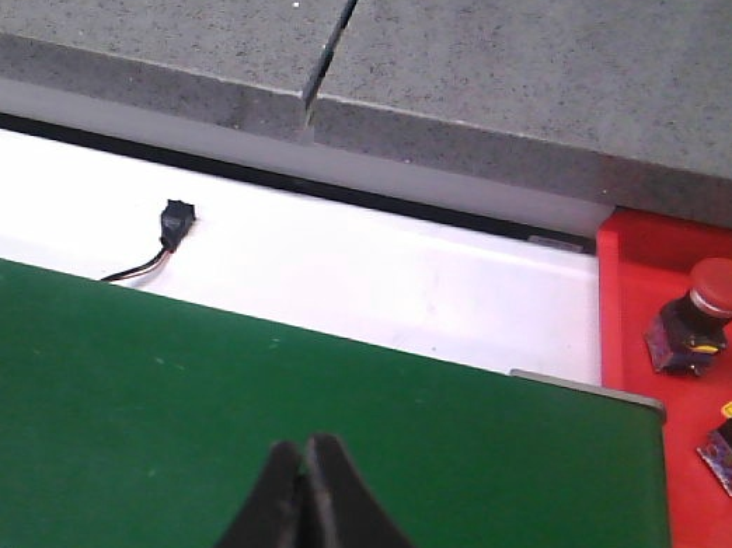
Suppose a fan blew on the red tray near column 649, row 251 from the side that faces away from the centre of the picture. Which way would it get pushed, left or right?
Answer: left
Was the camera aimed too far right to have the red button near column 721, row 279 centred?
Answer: no
